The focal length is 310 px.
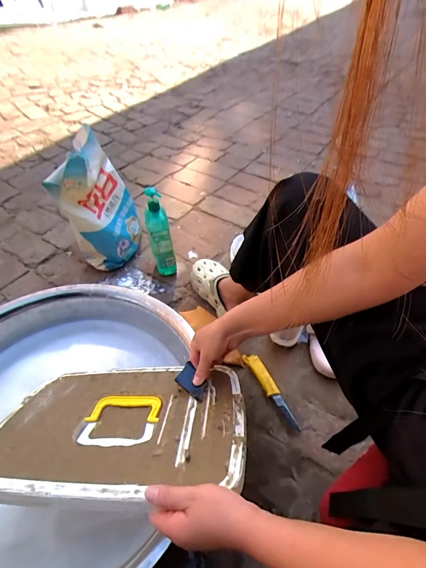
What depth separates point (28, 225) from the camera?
1.23 meters

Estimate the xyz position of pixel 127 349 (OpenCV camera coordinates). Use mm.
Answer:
(-209, 159, 763)

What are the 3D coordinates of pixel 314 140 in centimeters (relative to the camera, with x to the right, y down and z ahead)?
(52.9, -74.7, 162.6)

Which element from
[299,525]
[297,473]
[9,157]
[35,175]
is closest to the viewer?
[299,525]

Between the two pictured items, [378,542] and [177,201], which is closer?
[378,542]

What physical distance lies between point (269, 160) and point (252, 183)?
23.8cm

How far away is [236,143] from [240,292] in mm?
1118

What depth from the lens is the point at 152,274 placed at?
1.01 m

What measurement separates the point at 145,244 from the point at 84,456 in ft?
2.76

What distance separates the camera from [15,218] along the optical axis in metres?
1.27

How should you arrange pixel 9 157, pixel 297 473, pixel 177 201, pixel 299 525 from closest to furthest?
pixel 299 525
pixel 297 473
pixel 177 201
pixel 9 157

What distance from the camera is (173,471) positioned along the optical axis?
395mm

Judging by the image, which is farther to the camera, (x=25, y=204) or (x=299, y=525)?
(x=25, y=204)

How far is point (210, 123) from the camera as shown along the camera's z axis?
5.916ft

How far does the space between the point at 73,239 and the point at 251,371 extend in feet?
2.64

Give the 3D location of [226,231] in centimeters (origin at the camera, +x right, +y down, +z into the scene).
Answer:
(4.9, -19.6, 116.6)

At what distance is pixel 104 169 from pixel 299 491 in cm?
100.6

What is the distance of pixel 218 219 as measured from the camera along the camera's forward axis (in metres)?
1.22

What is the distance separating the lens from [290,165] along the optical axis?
1.48 m

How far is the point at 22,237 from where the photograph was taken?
1186 mm

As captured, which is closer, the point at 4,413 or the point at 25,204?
the point at 4,413

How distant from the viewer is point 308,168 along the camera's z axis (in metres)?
1.50

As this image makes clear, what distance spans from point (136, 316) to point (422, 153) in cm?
159.6
